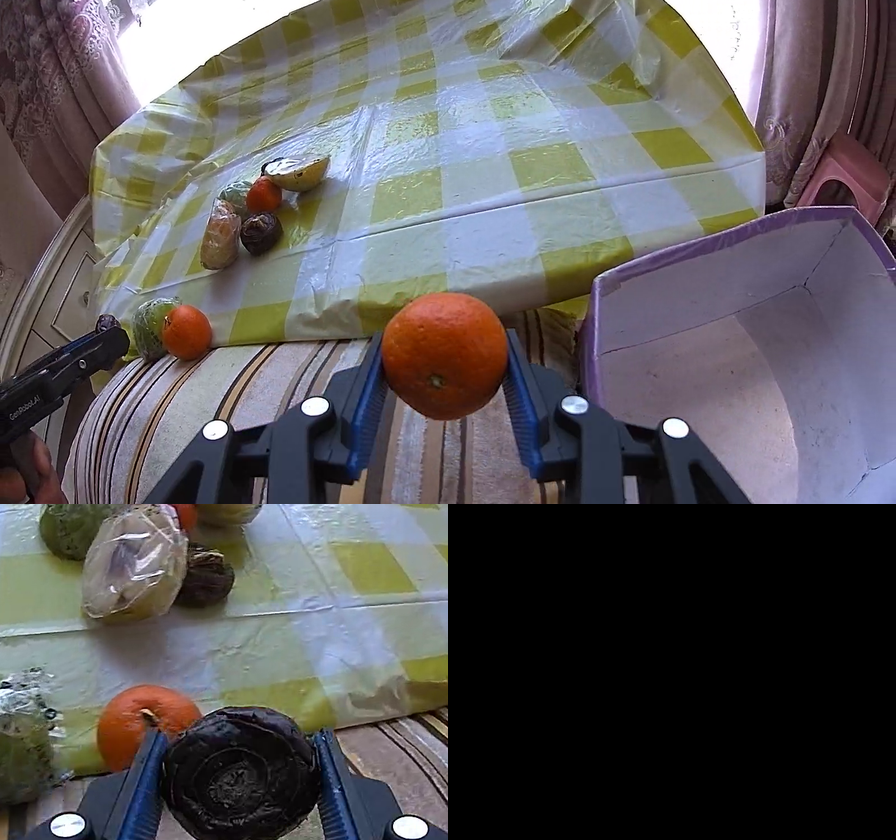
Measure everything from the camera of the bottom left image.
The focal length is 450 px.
Judging by the image, how wide do you think the dark shrivelled fruit at 240,775 is (centimetres)?
About 3.7 cm

Guess how far the dark shrivelled fruit at 240,775 is from the lens. Use centimetres.
About 10.3 cm

The bagged pale fruit at 134,566 and the dark shrivelled fruit at 240,775: distance (centimetres)?
About 13.8 cm

Distance of the bagged pale fruit at 134,566 from the lens (centimetres)?
About 21.3 cm

